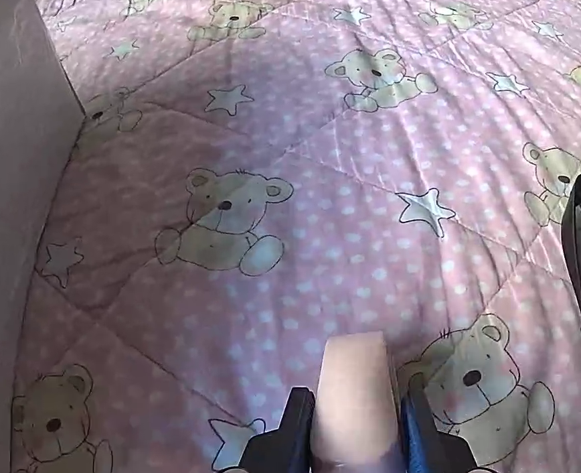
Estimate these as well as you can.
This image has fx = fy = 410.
[request] The quilt near (357, 122) and the point at (468, 365): distance? No need to be exact. Don't use digits.
[reply] fourteen centimetres
[request] What's the straight distance from the point at (69, 407) over to the point at (262, 93)? No need to be exact. Don't use digits.
[reply] nineteen centimetres
[request] Distance of the point at (97, 73) relative to the point at (120, 27)? No need to be exact. Don't use digits.
[reply] seven centimetres
[request] What depth would a depth sensor at the camera report for the quilt near (357, 122)? No need to be exact. Don't use digits.
[reply] twenty-two centimetres
[request] Is the point at (69, 407) in excess of 32 centimetres from the lens? Reply YES or NO.
[reply] NO
[request] Of the point at (173, 279) and the point at (440, 358), which one is farther from the camera?
[reply] the point at (173, 279)
[request] What's the depth of the point at (120, 27) in this frame? No need to be exact. Don't use digits.
[reply] thirty-one centimetres
